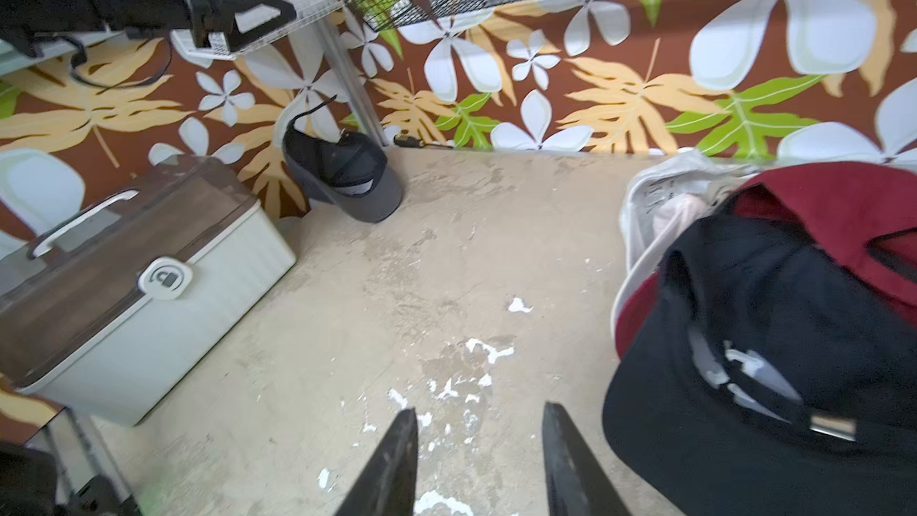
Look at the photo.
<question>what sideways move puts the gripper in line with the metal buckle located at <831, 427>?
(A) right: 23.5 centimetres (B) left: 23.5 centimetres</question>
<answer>A</answer>
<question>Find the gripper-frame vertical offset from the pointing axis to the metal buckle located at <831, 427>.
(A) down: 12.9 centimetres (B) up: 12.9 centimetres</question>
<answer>A</answer>
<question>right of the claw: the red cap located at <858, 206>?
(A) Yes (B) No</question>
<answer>A</answer>
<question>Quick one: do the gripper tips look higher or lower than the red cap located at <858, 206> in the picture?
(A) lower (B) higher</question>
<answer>A</answer>
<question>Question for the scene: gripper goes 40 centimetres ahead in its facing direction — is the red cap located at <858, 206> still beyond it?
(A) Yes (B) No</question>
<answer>B</answer>
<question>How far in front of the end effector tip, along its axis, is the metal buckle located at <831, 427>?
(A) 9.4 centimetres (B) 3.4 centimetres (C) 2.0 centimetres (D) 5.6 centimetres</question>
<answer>A</answer>
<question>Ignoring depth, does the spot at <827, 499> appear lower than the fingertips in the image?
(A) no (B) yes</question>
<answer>B</answer>
